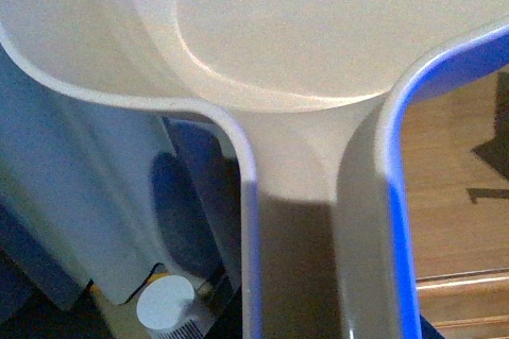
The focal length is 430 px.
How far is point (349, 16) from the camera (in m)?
0.158
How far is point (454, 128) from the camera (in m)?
0.483
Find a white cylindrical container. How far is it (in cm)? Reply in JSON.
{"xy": [174, 316], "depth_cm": 75.0}
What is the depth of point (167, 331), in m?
0.739
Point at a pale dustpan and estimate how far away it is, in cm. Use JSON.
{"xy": [300, 41], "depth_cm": 16.5}
